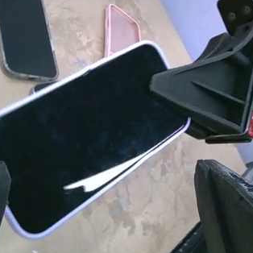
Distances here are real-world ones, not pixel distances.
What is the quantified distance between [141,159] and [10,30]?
0.848ft

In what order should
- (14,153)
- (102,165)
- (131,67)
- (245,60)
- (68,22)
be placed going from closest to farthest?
(14,153), (102,165), (131,67), (245,60), (68,22)

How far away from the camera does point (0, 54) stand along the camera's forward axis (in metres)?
0.381

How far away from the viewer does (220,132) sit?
27.1cm

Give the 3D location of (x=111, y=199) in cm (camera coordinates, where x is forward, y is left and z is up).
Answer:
(42.5, 1.8, -8.8)

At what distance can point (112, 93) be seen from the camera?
0.753 feet

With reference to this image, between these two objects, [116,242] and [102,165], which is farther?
[116,242]

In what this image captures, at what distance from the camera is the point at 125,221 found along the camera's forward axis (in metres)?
0.428

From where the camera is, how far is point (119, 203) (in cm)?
43.3

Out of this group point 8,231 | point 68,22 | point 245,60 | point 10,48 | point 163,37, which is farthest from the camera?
point 163,37

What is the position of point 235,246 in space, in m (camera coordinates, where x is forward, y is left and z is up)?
(0.105, -0.032, -0.036)

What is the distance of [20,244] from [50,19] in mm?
296

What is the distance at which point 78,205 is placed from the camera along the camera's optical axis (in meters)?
0.207

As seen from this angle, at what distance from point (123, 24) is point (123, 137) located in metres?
0.418

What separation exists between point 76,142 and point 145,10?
1.782 feet

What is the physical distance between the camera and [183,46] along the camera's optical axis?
2.472ft

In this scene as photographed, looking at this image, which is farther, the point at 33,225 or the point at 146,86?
the point at 146,86

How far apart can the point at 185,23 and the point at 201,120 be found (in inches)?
22.45

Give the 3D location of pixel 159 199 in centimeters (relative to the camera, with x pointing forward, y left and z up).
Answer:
(49.2, -4.7, -10.2)

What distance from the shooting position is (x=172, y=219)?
1.630ft

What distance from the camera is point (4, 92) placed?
37.2cm

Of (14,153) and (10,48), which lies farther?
(10,48)

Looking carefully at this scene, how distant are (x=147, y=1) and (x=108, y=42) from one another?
0.233 m
